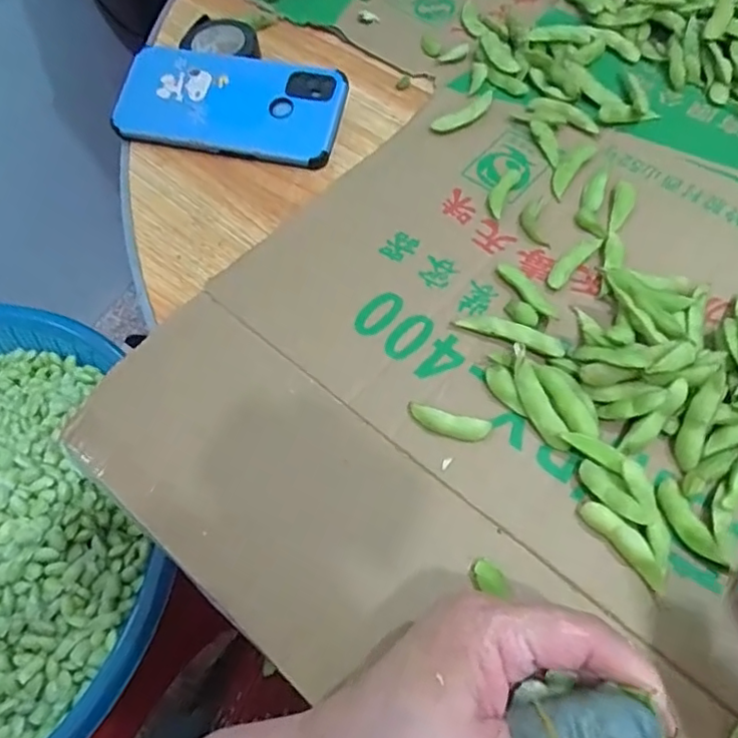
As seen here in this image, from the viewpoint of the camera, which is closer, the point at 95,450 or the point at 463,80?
the point at 95,450

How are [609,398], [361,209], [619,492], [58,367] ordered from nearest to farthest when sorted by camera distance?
[619,492] → [609,398] → [361,209] → [58,367]

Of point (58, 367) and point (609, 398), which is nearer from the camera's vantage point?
point (609, 398)

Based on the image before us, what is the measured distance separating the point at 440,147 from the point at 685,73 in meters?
0.188

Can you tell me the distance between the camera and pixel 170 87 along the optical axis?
44.2cm

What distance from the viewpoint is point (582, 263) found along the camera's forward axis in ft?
1.215

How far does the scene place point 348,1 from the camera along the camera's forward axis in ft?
1.713

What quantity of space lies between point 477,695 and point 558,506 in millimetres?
123

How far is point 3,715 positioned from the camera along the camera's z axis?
40.1 cm

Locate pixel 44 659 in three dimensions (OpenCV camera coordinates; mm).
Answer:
(-217, 194, 409)

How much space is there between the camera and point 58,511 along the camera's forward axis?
425 millimetres

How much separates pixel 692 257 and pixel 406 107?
8.94 inches

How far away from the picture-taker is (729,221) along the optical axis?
385 mm

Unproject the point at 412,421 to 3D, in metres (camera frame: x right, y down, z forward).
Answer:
(0.023, 0.028, 0.328)

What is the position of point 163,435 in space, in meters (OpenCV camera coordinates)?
(-0.111, 0.036, 0.331)

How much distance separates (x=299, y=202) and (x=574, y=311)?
192 millimetres

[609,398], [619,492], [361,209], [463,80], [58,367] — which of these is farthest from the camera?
[58,367]

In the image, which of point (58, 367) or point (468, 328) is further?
point (58, 367)

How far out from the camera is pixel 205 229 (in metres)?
0.407

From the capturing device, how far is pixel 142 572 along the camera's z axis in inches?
17.00

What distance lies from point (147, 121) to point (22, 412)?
0.246 metres

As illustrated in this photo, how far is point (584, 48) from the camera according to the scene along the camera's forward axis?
0.453m
